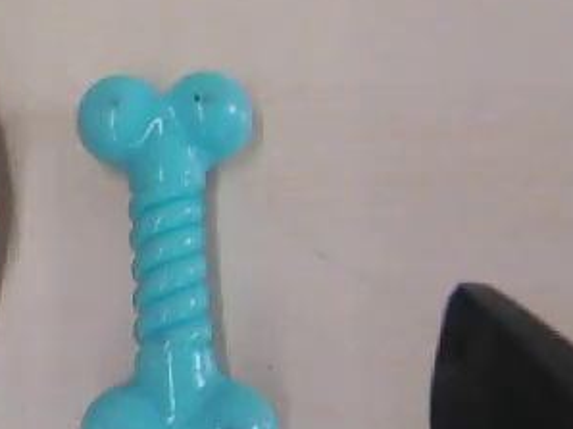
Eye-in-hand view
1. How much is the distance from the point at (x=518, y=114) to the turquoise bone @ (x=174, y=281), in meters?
~0.141 meters
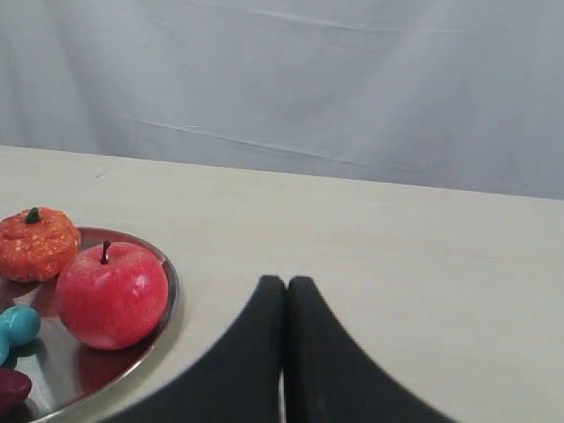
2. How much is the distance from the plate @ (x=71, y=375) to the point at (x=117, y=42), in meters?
~0.920 meters
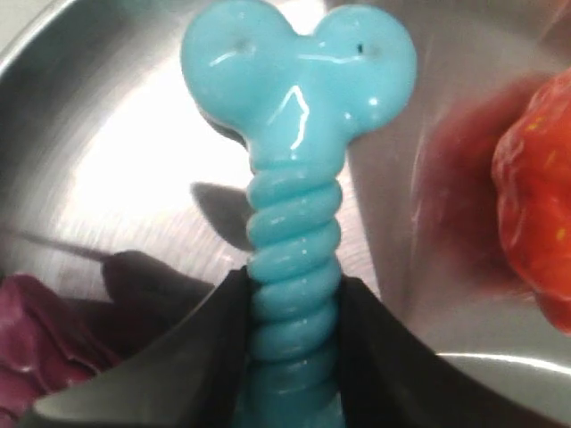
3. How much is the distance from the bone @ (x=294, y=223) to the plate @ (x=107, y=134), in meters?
~0.059 meters
